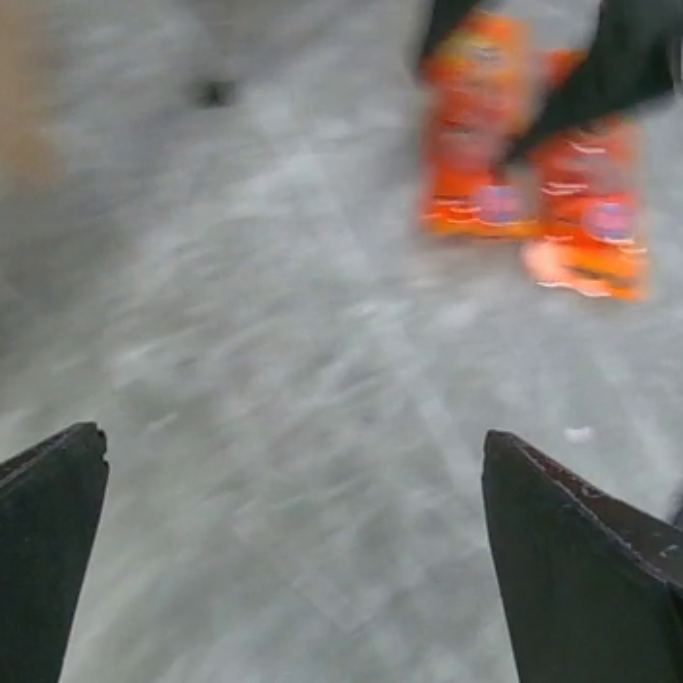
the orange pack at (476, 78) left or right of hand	Right
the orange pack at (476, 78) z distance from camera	0.486 m
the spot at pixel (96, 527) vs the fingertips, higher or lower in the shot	Lower
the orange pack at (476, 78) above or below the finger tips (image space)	Above
